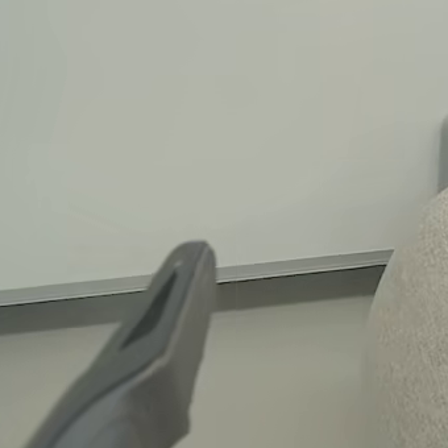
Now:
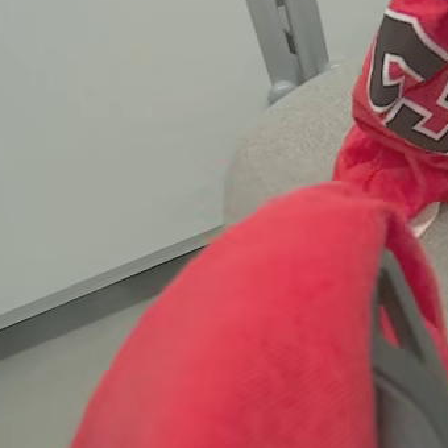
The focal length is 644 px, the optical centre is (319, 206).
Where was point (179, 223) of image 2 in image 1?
[283, 242]
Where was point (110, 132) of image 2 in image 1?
[236, 114]
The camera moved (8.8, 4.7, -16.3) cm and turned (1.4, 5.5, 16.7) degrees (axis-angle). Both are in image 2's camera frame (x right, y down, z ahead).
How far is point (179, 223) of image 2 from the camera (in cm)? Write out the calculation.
In image 1: (283, 242)
Lens distortion: small
With the camera's turn undone = (283, 242) rotated by (-1.4, -5.5, -16.7) degrees = (236, 276)
Disparity in x = 236 - 179 = 57 px
Pixels from centre = 236 - 319 = -83 px
Depth = (focal length * move right - pixels from centre * move ahead) / disparity = (644 * 8.8 - (-83) * (-16.3)) / 57 = (5667.2 - 1352.9) / 57 = 4314.3 / 57 = 75.7 cm
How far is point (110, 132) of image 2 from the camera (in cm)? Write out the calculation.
In image 1: (236, 114)
Lens distortion: small
With the camera's turn undone = (236, 114) rotated by (-1.4, -5.5, -16.7) degrees = (152, 165)
Disparity in x = 152 - 110 = 42 px
Pixels from centre = 152 - 319 = -167 px
Depth = (focal length * move right - pixels from centre * move ahead) / disparity = (644 * 8.8 - (-167) * (-16.3)) / 42 = (5667.2 - 2722.1) / 42 = 2945.1 / 42 = 70.1 cm
